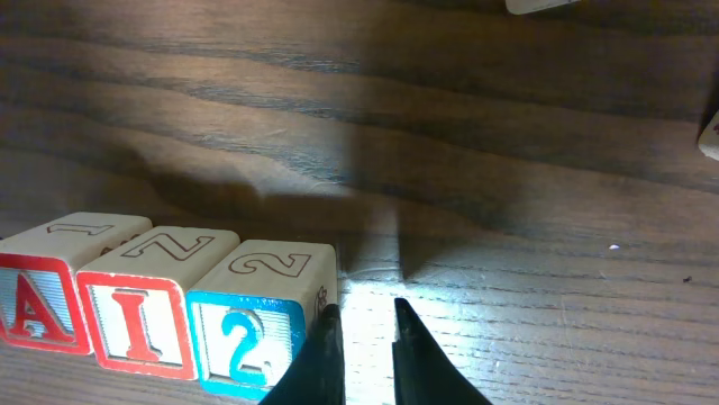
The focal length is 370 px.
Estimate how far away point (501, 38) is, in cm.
8.4
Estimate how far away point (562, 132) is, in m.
0.09
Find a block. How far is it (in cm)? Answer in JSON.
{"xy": [46, 252], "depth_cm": 9.2}
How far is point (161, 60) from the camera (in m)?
0.10
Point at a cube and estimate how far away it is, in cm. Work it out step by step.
Pixel: (258, 299)
Edges: (190, 320), (314, 320)
Apparent span = 314 - 190 = 124 px
Physical span ≈ 3.0 cm
Depth = focal length · physical span / apparent span = 370 · 3.0 / 124 = 9.0 cm
